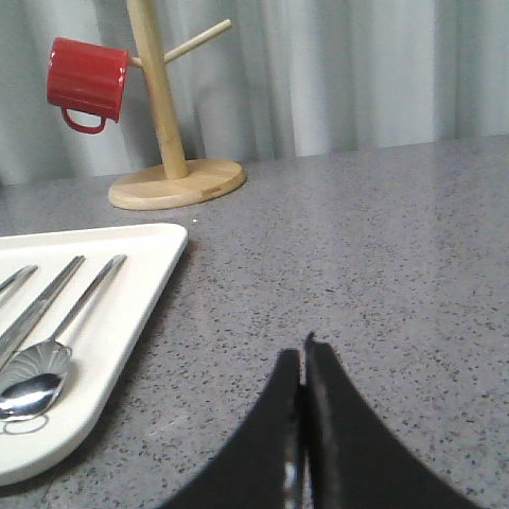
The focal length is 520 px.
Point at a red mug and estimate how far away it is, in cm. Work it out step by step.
Location: (87, 81)
Edge pixels: (79, 111), (93, 45)
Apparent span = sqrt((93 - 79)^2 + (111 - 45)^2) = 67 px
Actual span ≈ 6.4 cm
Distance = focal length * actual span / apparent span = 520 * 6.4 / 67 = 49.7 cm
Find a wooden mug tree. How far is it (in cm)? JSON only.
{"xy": [168, 138], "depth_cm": 56.4}
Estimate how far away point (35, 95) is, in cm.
65.2
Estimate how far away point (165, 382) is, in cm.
26.9
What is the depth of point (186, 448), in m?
0.226
